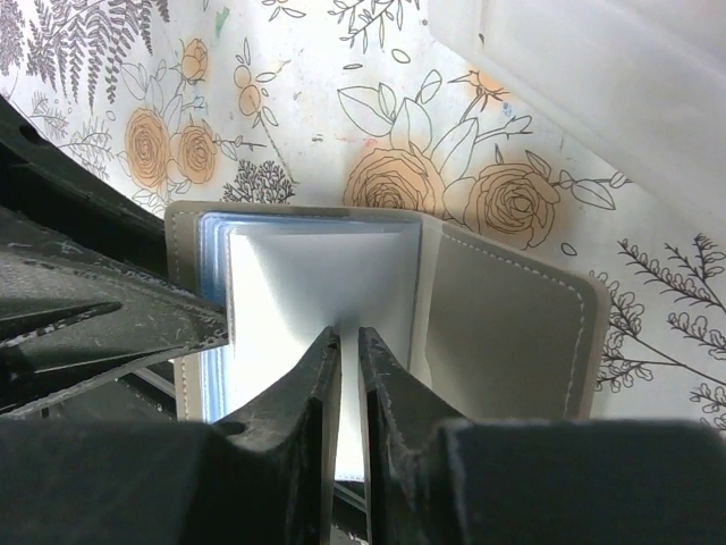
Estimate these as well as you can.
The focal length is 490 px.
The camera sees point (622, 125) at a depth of 9 centimeters.
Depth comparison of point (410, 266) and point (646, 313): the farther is point (410, 266).
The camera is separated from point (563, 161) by 13 centimeters.
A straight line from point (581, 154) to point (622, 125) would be 4 centimeters long.
